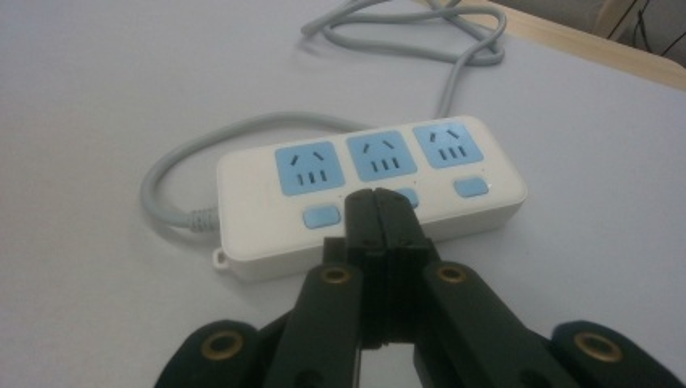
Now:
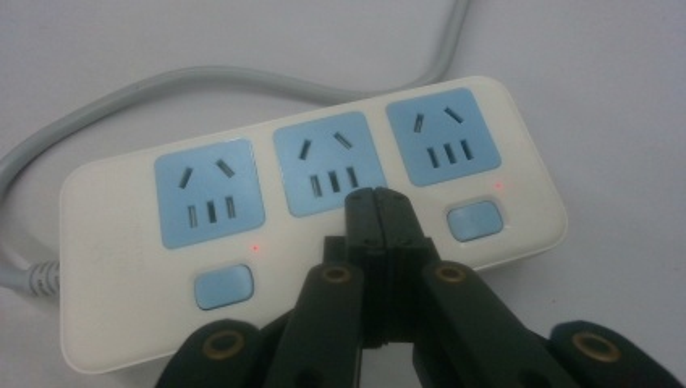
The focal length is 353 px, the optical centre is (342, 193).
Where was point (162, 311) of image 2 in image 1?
[284, 228]
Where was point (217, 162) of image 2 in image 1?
[313, 153]
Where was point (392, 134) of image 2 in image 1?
[417, 142]
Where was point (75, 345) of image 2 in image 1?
[231, 244]
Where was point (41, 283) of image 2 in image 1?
[199, 219]
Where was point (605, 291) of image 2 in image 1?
[562, 249]
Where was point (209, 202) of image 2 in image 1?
[310, 173]
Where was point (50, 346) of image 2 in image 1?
[188, 272]
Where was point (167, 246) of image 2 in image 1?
[285, 194]
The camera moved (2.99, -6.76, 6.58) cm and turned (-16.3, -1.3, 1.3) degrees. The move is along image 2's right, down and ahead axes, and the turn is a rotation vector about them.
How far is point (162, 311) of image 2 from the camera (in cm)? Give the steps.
In image 1: (284, 228)
Lens distortion: small
Corrected for the turn = (284, 228) rotated by (16.3, 1.3, -1.3) degrees = (291, 128)
Disparity in y = 128 - 311 = -183 px
Pixels from centre = 128 - 193 = -65 px
Depth = (focal length · move down - pixels from centre · move ahead) / disparity = (353 · (-6.76) - (-65) · 6.58) / (-183) = (-2386.28 - (-427.7)) / (-183) = -1958.58 / (-183) = 10.7 cm
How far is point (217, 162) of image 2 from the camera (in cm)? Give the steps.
In image 1: (313, 153)
Lens distortion: small
Corrected for the turn = (313, 153) rotated by (16.3, 1.3, -1.3) degrees = (317, 46)
Disparity in y = 46 - 162 = -116 px
Pixels from centre = 46 - 193 = -147 px
Depth = (focal length · move down - pixels from centre · move ahead) / disparity = (353 · (-6.76) - (-147) · 6.58) / (-116) = (-2386.28 - (-967.26)) / (-116) = -1419.02 / (-116) = 12.2 cm
